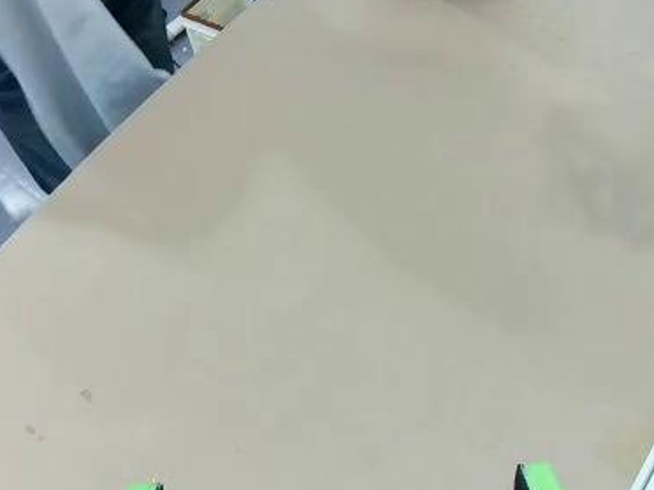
What's the length of the vector from point (273, 183) to the bare tabletop located at (380, 241)?
Around 11.7 cm

What distance separates point (370, 160) from the camera?
Around 59.5 cm

Depth estimate for the bare tabletop located at (380, 241), please.
Around 55.2 cm

